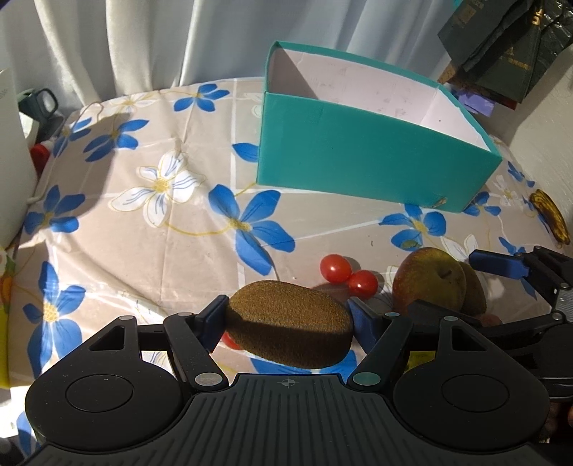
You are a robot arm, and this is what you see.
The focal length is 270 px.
If this photo were mirrored left to right, would the apple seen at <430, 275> end up on the right half?

no

Seen from the camera, is the motion left or right when the hand shifts sideways from where the apple is to where the cherry tomato seen at <335, 267> is?

left

If a camera's view just spans the teal box seen at <349, 123>, would the cherry tomato seen at <335, 267> at that same distance fit inside it too?

yes

